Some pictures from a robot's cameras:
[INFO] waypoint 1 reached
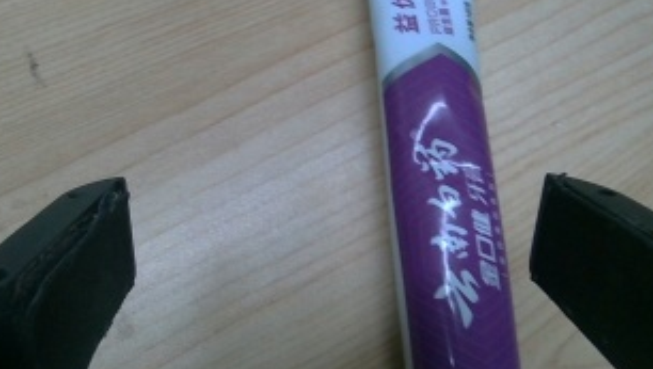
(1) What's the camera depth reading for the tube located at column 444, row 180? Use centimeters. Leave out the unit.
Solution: 13.9
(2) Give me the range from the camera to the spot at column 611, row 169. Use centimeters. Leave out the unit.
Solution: 16.8
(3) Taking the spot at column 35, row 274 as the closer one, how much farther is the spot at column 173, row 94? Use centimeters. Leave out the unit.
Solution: 9.9
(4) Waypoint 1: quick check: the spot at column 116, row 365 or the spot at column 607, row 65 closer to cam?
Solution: spot at column 116, row 365
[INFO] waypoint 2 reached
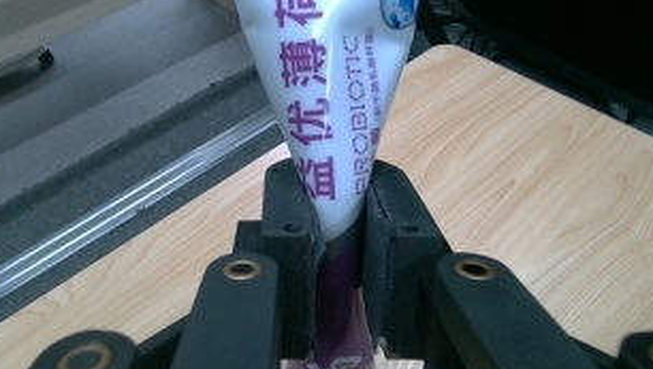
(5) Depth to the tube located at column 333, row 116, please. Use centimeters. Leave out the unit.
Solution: 8.4
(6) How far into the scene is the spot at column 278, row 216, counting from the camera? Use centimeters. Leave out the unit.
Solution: 8.2
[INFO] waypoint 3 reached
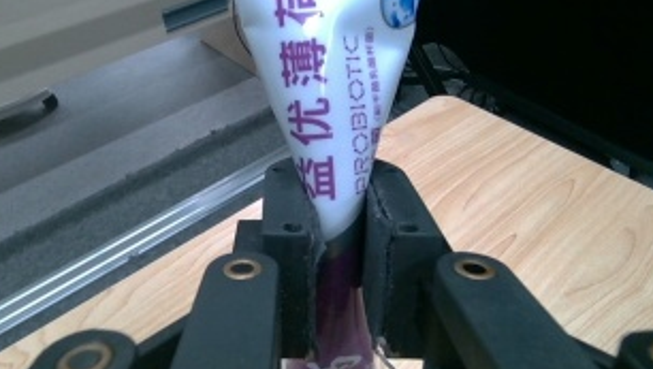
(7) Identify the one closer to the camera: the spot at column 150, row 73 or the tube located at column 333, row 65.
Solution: tube located at column 333, row 65
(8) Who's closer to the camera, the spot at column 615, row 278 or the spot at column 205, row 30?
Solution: spot at column 615, row 278
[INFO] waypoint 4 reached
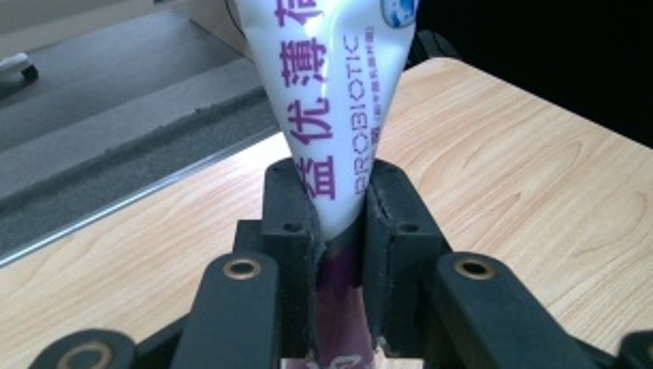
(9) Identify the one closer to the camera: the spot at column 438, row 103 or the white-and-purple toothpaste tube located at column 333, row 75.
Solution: white-and-purple toothpaste tube located at column 333, row 75
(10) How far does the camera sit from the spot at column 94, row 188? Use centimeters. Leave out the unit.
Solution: 117.1
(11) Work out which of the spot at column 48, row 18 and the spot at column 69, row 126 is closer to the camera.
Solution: spot at column 48, row 18
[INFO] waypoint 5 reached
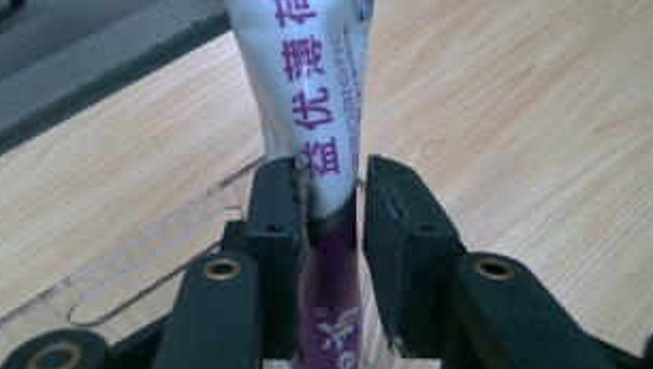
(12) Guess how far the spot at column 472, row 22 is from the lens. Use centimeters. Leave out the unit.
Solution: 35.1
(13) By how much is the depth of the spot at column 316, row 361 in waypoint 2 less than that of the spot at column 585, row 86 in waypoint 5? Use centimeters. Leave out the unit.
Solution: 21.1
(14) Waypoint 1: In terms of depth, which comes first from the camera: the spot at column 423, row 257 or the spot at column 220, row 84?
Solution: spot at column 423, row 257
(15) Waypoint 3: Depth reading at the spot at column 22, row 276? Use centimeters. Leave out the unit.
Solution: 108.7
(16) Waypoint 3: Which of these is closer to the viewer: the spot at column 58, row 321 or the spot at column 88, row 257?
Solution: spot at column 58, row 321
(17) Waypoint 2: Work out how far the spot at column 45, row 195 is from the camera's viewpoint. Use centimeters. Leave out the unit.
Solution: 120.0
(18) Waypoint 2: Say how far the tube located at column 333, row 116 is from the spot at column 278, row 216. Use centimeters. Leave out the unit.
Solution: 2.1
